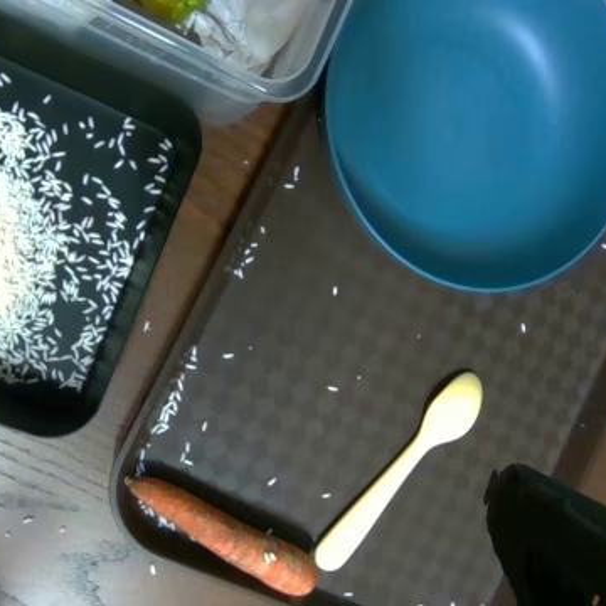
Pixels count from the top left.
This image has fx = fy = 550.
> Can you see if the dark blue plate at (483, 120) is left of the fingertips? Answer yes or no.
No
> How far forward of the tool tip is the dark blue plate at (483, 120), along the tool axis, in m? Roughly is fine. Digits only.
0.30
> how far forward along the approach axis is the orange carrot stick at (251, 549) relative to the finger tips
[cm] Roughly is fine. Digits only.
16
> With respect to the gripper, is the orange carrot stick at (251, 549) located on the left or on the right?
right
